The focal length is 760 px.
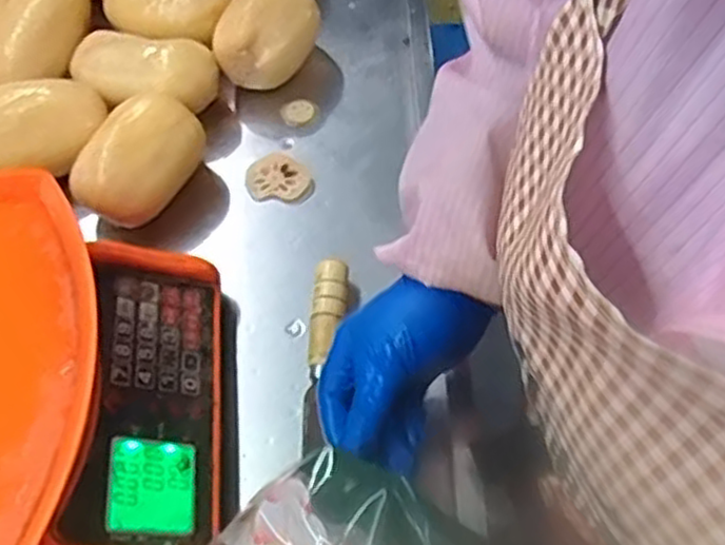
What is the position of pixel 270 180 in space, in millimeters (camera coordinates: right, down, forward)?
(-79, -78, 662)

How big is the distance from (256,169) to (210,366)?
0.648 feet

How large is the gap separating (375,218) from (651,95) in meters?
0.437

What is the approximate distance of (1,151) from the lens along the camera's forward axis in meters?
0.617

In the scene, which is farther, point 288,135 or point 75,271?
point 288,135

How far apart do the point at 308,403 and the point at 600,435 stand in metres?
0.335

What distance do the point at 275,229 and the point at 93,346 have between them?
0.720 ft

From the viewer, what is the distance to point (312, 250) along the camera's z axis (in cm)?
63.6

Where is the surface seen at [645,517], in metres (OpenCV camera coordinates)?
(0.092, 0.079, 0.242)

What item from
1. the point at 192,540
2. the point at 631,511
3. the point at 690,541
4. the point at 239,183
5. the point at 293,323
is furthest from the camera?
the point at 239,183

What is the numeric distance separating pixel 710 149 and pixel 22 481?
0.386m

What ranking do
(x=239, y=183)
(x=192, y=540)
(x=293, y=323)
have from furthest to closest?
(x=239, y=183) → (x=293, y=323) → (x=192, y=540)

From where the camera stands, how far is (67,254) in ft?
1.654

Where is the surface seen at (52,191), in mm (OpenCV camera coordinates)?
(-203, -53, 515)

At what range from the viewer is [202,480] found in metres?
0.507

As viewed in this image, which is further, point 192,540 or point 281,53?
point 281,53

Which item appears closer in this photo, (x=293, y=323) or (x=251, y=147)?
(x=293, y=323)

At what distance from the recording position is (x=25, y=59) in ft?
2.181

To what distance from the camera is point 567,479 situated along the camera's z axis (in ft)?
0.987

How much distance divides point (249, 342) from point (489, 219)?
264 mm

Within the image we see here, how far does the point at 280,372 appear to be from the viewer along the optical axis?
0.587 meters

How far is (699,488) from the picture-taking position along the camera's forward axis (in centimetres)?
21.6

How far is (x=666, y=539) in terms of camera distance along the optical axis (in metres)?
0.236
